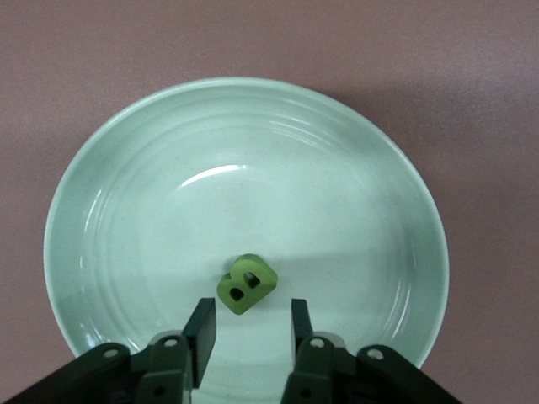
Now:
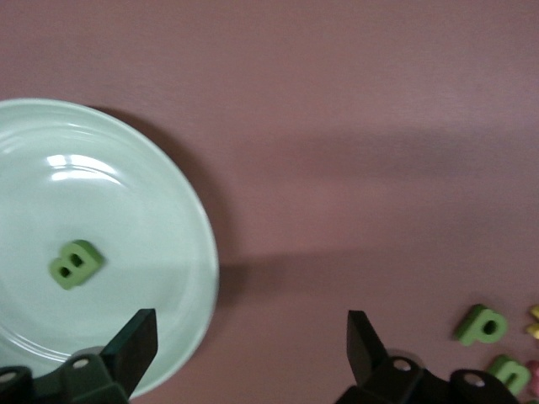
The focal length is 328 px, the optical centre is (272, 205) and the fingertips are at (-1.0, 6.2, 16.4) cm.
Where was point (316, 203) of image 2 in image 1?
out of view
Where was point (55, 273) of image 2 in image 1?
[225, 296]
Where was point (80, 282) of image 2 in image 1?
[255, 304]
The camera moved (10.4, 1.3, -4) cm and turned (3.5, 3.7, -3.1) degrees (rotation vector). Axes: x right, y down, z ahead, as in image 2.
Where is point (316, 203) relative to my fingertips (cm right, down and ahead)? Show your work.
Match in image 1: out of view, so can't triangulate
Estimated depth ≈ 22.1 cm
Right of the camera = (x − centre x) × depth / focal length = (316 − 272) × 22.1 / 328 = 3.0 cm
Down from the camera = (y − centre y) × depth / focal length = (203 − 205) × 22.1 / 328 = -0.1 cm
From the fingertips = (right, down, depth) − fingertips = (3.0, -0.1, 22.1) − (-1.0, 6.2, 16.4) = (4.0, -6.3, 5.7) cm
Between the fingers? no
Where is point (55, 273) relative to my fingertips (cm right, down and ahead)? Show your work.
Match in image 1: (225, 296)
Lens distortion: small
With the camera's turn undone = (225, 296) rotated by (-3.5, -3.7, 3.1) degrees = (196, 316)
Parallax in x = 196 − 55 = 141 px
Pixels from centre = 196 − 272 = -76 px
Depth = (focal length × move right − pixels from centre × move ahead) / parallax = (328 × 10.4 − (-76) × (-4)) / 141 = (3411.2 − 304) / 141 = 3107.2 / 141 = 22.0 cm
Right of the camera ≈ -14.7 cm
Down from the camera ≈ 4.6 cm
From the fingertips = (right, down, depth) − fingertips = (-14.7, 4.6, 22.0) − (-1.0, 6.2, 16.4) = (-13.7, -1.6, 5.6) cm
Between the fingers? no
